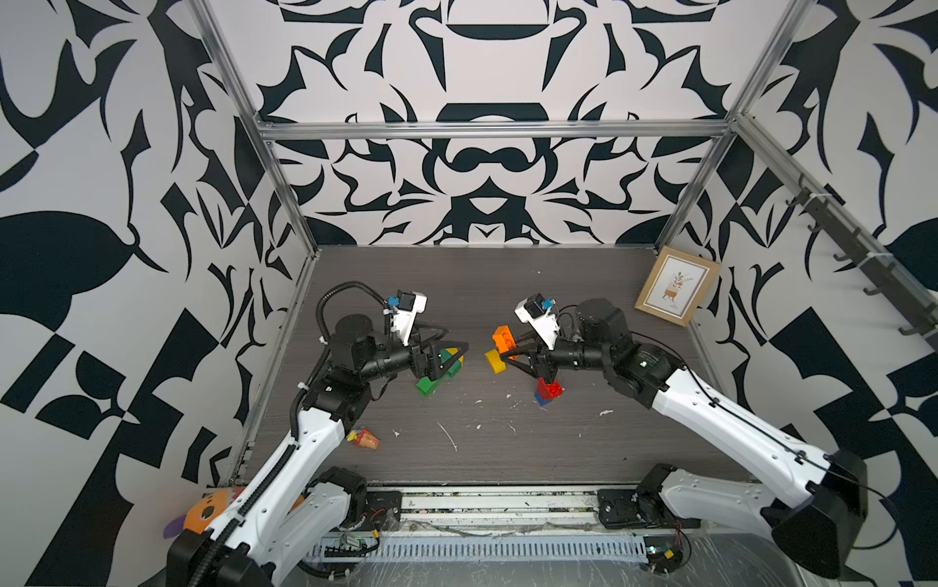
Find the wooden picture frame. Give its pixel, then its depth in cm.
(676, 283), 101.8 cm
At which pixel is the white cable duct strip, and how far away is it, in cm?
(510, 549), 72.0 cm
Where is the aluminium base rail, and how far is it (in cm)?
(368, 512), 74.6 cm
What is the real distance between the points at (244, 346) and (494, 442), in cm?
65.7
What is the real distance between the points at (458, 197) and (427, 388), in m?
0.565
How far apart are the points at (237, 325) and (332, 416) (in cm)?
52.5
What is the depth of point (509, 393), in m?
0.917
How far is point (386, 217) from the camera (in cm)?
118.2
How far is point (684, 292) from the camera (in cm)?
100.8
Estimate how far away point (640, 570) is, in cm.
69.8
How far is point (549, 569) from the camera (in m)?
0.696
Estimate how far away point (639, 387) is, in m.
0.529
